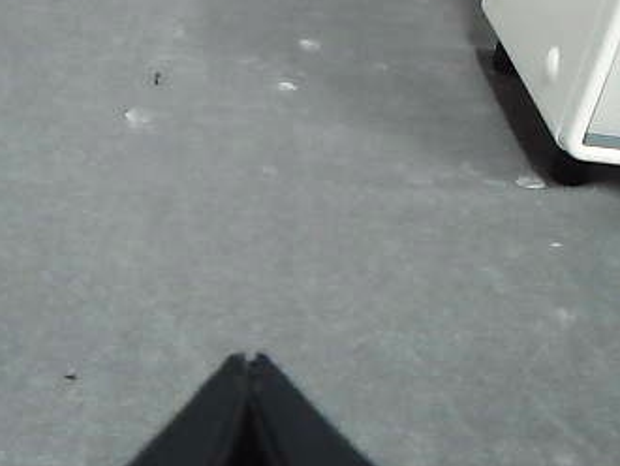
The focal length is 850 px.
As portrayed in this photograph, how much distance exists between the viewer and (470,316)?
0.349 meters

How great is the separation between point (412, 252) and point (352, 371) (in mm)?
86

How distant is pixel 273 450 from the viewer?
0.099 metres

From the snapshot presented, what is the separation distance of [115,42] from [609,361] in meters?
0.341

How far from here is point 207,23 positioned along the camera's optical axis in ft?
1.873

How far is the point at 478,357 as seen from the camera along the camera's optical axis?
0.330 metres

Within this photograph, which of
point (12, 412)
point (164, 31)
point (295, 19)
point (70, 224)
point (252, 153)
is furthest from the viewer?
point (295, 19)

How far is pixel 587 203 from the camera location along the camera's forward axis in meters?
0.440

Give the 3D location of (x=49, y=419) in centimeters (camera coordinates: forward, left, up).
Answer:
(26.8, 8.3, -6.0)

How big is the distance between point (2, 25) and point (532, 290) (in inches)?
13.96

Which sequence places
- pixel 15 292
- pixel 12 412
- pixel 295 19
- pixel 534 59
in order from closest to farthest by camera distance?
1. pixel 12 412
2. pixel 15 292
3. pixel 534 59
4. pixel 295 19

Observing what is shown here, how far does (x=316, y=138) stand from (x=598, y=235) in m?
0.148

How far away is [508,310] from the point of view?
35.7 cm

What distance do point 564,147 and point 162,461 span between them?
0.363 meters

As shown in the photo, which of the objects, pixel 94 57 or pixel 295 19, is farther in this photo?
pixel 295 19

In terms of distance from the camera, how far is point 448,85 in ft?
1.775

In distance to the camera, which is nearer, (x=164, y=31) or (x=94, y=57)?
(x=94, y=57)

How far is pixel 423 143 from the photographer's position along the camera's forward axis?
470 millimetres

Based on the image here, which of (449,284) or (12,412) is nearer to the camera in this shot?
(12,412)

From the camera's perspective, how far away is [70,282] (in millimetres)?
325

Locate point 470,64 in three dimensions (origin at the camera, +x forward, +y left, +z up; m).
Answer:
(0.578, -0.107, 0.113)

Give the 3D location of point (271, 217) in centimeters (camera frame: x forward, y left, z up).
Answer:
(38.6, 1.7, 0.7)

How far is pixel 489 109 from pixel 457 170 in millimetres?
85
